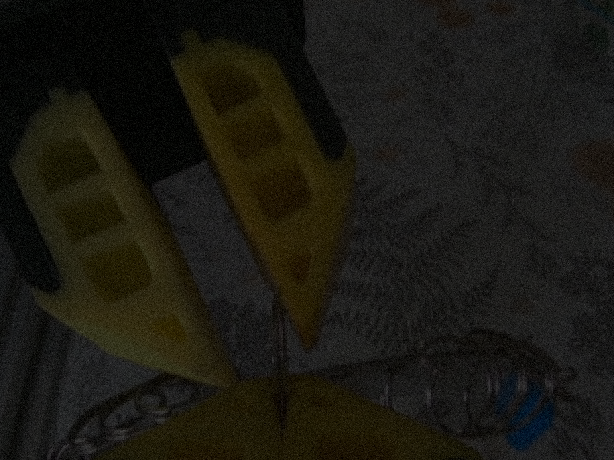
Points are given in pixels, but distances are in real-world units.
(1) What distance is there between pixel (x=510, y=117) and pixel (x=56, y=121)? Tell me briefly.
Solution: Straight line: 312 millimetres.
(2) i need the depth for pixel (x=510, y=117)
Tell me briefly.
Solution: Depth: 344 millimetres.
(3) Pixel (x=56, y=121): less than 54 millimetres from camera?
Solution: No
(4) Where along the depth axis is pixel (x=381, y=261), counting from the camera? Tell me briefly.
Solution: Somewhere near 287 millimetres.
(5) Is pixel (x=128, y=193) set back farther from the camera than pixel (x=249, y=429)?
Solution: Yes
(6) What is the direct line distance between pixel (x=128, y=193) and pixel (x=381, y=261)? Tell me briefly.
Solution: Approximately 207 millimetres.
